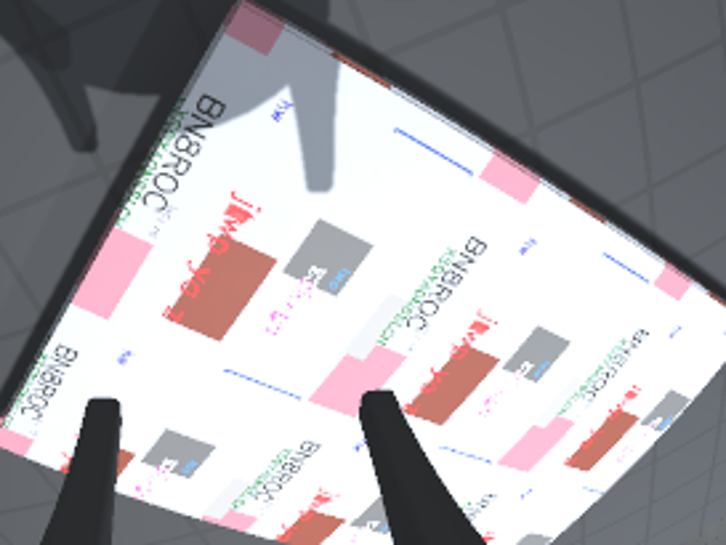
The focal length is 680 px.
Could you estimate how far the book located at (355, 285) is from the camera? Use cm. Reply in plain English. In camera coordinates, the book located at (355, 285) has a depth of 16.7 cm.
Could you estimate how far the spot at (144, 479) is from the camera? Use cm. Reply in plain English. In camera coordinates, the spot at (144, 479) has a depth of 19.0 cm.
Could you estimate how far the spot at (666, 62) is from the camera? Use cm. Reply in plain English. In camera coordinates, the spot at (666, 62) has a depth of 16.9 cm.
